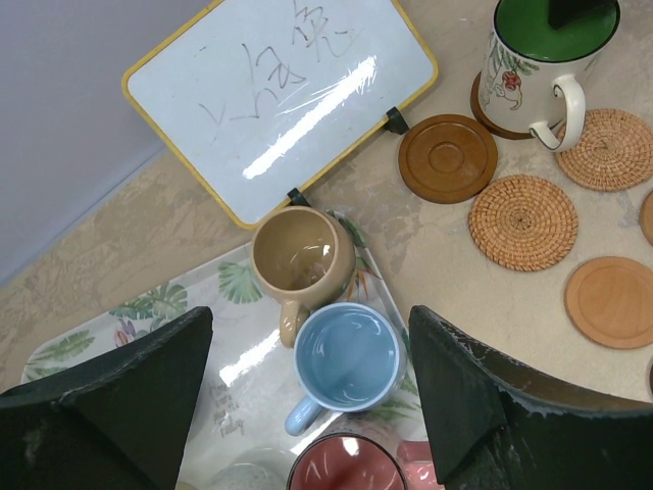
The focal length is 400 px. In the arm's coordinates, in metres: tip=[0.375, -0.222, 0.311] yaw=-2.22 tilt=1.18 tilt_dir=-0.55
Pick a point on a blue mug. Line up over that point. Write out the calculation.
Blue mug: at (350, 351)
Spot straight below the gripper: (382, 360)
Error right in the image ≈ -0.032 m
Error up in the image ≈ 0.008 m
Image right, in the arm's axes = (cos(yaw), sin(yaw)) = (cos(-2.22), sin(-2.22)) = (-0.605, -0.797)
Image up, in the arm's axes = (-sin(yaw), cos(yaw)) = (0.797, -0.605)
Move = error right * image right + error up * image up = -0.032 * (-0.605, -0.797) + 0.008 * (0.797, -0.605) = (0.026, 0.021) m
Target = tip + move = (0.375, -0.222) + (0.026, 0.021) = (0.401, -0.201) m
Distance to move = sqrt(0.026^2 + 0.021^2) = 0.033 m
Already lined up (within 0.02 m)? 0.033 >= 0.02, so no
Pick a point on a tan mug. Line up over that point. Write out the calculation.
Tan mug: at (302, 252)
Spot straight below the gripper: (382, 360)
Error right in the image ≈ -0.083 m
Error up in the image ≈ 0.116 m
Image right, in the arm's axes = (cos(yaw), sin(yaw)) = (cos(-2.22), sin(-2.22)) = (-0.605, -0.797)
Image up, in the arm's axes = (-sin(yaw), cos(yaw)) = (0.797, -0.605)
Move = error right * image right + error up * image up = -0.083 * (-0.605, -0.797) + 0.116 * (0.797, -0.605) = (0.143, -0.004) m
Target = tip + move = (0.375, -0.222) + (0.143, -0.004) = (0.518, -0.226) m
Distance to move = sqrt(0.143^2 + (-0.004)^2) = 0.143 m
Already lined up (within 0.02 m)? 0.143 >= 0.02, so no
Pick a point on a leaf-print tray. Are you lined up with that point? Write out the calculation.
Leaf-print tray: at (250, 390)
Spot straight below the gripper: (382, 360)
Error right in the image ≈ -0.143 m
Error up in the image ≈ -0.030 m
Image right, in the arm's axes = (cos(yaw), sin(yaw)) = (cos(-2.22), sin(-2.22)) = (-0.605, -0.797)
Image up, in the arm's axes = (-sin(yaw), cos(yaw)) = (0.797, -0.605)
Move = error right * image right + error up * image up = -0.143 * (-0.605, -0.797) + (-0.030) * (0.797, -0.605) = (0.063, 0.132) m
Target = tip + move = (0.375, -0.222) + (0.063, 0.132) = (0.438, -0.090) m
Distance to move = sqrt(0.063^2 + 0.132^2) = 0.146 m
Lined up (within 0.02 m)? 0.146 >= 0.02, so no
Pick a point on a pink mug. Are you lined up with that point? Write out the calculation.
Pink mug: at (359, 453)
Spot straight below the gripper: (382, 360)
Error right in the image ≈ -0.008 m
Error up in the image ≈ -0.072 m
Image right, in the arm's axes = (cos(yaw), sin(yaw)) = (cos(-2.22), sin(-2.22)) = (-0.605, -0.797)
Image up, in the arm's axes = (-sin(yaw), cos(yaw)) = (0.797, -0.605)
Move = error right * image right + error up * image up = -0.008 * (-0.605, -0.797) + (-0.072) * (0.797, -0.605) = (-0.053, 0.050) m
Target = tip + move = (0.375, -0.222) + (-0.053, 0.050) = (0.322, -0.172) m
Distance to move = sqrt((-0.053)^2 + 0.050^2) = 0.073 m
Lined up (within 0.02 m)? 0.073 >= 0.02, so no
